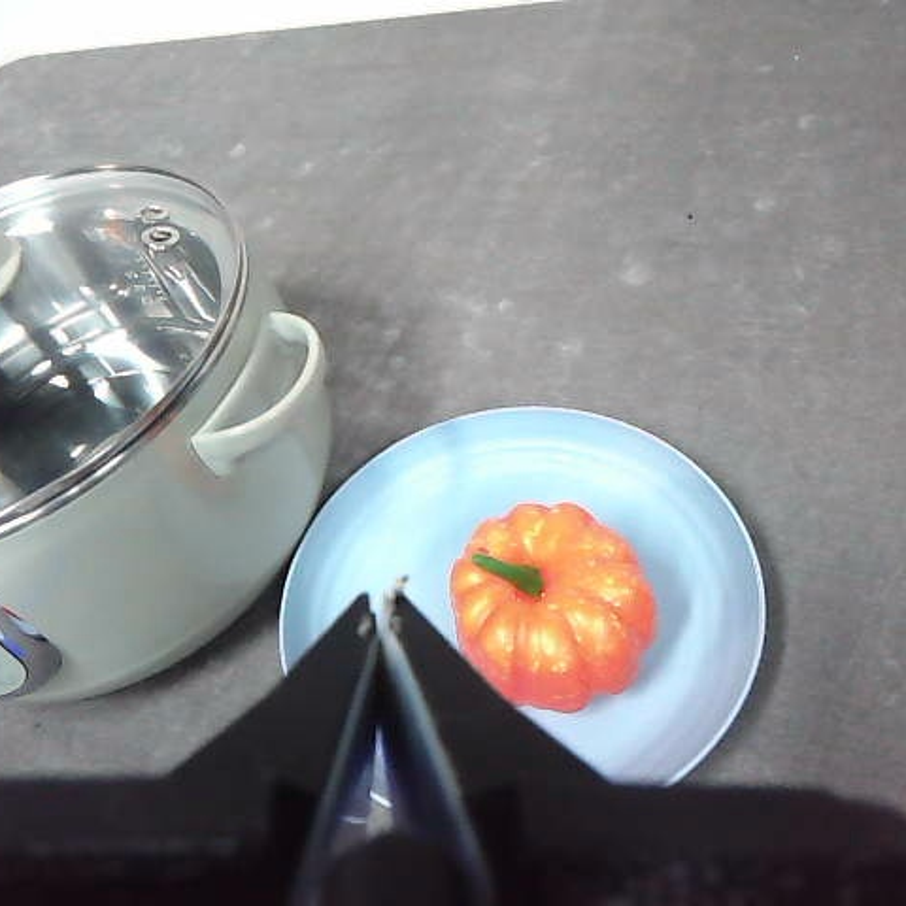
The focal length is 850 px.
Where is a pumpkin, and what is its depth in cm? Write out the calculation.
Position in the image: (555, 603)
Endpoints: (508, 511), (592, 699)
Apparent size = √((592 - 508)² + (699 - 511)²) = 206 px
Real size ≈ 7.7 cm
Depth = focal length × real size / apparent size = 850 × 7.7 / 206 = 31.8 cm
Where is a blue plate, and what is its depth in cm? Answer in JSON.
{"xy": [684, 504], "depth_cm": 37.2}
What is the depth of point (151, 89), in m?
0.83
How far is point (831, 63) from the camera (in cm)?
56.2
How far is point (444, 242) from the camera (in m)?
0.55
